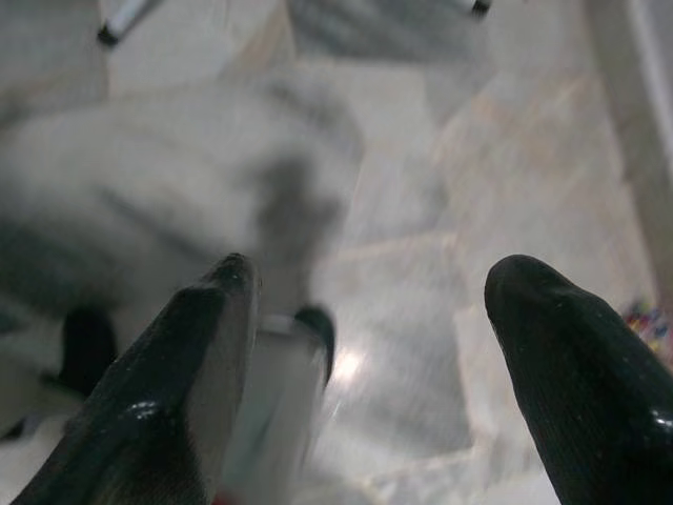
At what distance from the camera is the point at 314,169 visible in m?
0.636

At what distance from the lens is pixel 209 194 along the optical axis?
0.621m

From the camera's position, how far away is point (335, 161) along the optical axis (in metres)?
0.640

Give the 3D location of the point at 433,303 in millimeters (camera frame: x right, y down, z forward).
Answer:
(144, 81, 628)

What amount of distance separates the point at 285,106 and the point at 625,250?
564mm

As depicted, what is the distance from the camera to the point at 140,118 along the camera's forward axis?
2.066ft

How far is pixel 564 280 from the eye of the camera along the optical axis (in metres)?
0.079

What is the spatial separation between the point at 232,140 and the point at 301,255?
0.197m

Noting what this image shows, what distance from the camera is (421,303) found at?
2.060 ft

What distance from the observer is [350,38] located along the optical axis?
2.187 feet

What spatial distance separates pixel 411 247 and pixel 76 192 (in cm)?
49.5

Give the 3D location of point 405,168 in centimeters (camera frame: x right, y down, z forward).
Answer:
(10.6, -12.0, 64.7)

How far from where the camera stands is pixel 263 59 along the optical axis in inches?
25.69

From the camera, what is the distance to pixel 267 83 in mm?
649

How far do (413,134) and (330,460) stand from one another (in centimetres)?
49.1

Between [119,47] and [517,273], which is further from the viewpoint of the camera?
[119,47]

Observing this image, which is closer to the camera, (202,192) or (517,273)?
(517,273)

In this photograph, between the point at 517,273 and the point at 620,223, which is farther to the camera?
the point at 620,223

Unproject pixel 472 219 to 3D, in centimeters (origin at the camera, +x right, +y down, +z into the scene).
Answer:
(20.7, -4.3, 64.5)

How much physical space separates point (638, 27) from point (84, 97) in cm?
83.7

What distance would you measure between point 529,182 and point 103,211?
0.637 m
